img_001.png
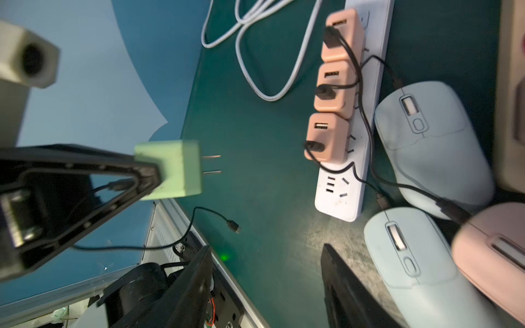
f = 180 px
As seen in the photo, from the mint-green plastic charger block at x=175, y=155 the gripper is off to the right.
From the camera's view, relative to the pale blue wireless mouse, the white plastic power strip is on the left.
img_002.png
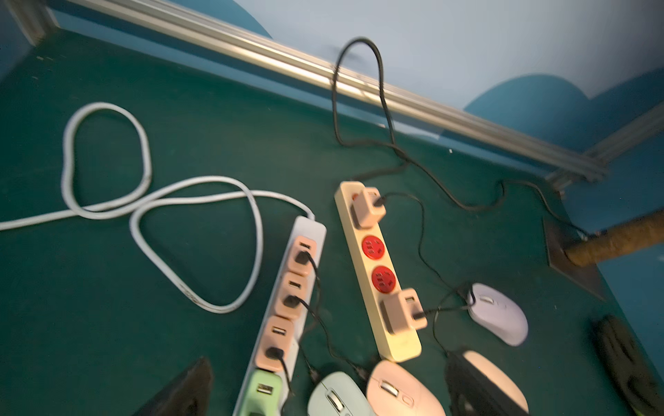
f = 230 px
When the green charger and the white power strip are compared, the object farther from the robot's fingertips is the white power strip.
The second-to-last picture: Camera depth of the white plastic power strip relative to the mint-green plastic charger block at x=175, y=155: farther.
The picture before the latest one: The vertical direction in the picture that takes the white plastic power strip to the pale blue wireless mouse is up.
